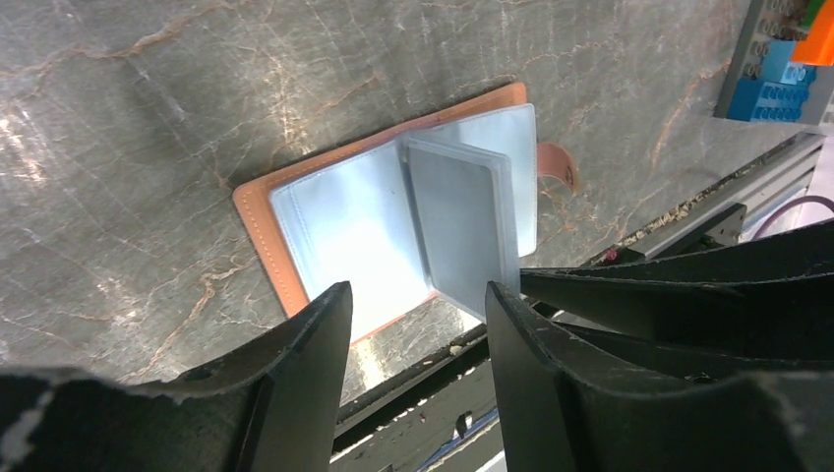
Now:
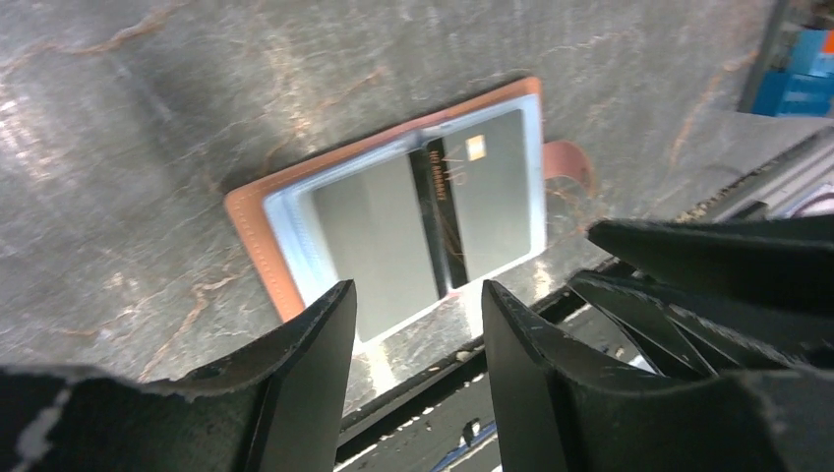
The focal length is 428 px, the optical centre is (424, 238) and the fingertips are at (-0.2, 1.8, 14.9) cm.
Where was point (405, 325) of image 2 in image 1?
[400, 318]
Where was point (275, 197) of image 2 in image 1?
[281, 191]
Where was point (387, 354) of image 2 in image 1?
[382, 345]
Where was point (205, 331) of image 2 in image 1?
[211, 319]
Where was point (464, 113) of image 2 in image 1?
[455, 116]
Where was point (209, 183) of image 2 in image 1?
[219, 178]
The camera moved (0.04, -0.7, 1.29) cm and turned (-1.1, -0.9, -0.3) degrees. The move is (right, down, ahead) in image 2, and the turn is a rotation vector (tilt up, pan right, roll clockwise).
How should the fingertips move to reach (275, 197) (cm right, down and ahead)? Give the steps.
Same point in image 1: (281, 191)
Lens distortion: small
Without the rotation = (281, 191) rotated by (1.1, 0.9, 0.3) degrees = (288, 182)
Parallax in y = 182 - 197 = -15 px
Pixels from centre = 182 - 238 = -56 px
Depth = (focal length × move down - pixels from centre × move ahead) / parallax = (428 × (-0.7) - (-56) × 1.29) / (-15) = (-299.6 - (-72.24)) / (-15) = -227.36 / (-15) = 15.2 cm
Right of the camera = (x - centre x) × depth / focal length = (275 - 424) × 15.2 / 428 = -5.3 cm
Down from the camera = (y - centre y) × depth / focal length = (197 - 238) × 15.2 / 428 = -1.5 cm
Offset = (right, down, depth) - fingertips = (-5.3, -1.5, 15.2) - (-0.2, 1.8, 14.9) = (-5.1, -3.3, 0.3) cm
Would the fingertips close on that exact spot? no
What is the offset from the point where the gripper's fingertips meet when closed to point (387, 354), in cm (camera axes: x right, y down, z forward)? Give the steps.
Same point in image 1: (382, 345)
Lens distortion: small
Without the rotation = (382, 345) rotated by (1.1, 0.9, 0.3) degrees = (388, 336)
Parallax in y = 336 - 354 = -18 px
Pixels from centre = 336 - 238 = 98 px
Depth = (focal length × move down - pixels from centre × move ahead) / parallax = (428 × (-0.7) - 98 × 1.29) / (-18) = (-299.6 - 126.42) / (-18) = -426.02 / (-18) = 23.7 cm
Right of the camera = (x - centre x) × depth / focal length = (387 - 424) × 23.7 / 428 = -2.0 cm
Down from the camera = (y - centre y) × depth / focal length = (354 - 238) × 23.7 / 428 = 6.4 cm
Offset = (right, down, depth) - fingertips = (-2.0, 6.4, 23.7) - (-0.2, 1.8, 14.9) = (-1.8, 4.6, 8.8) cm
Would the fingertips close on that exact spot? no
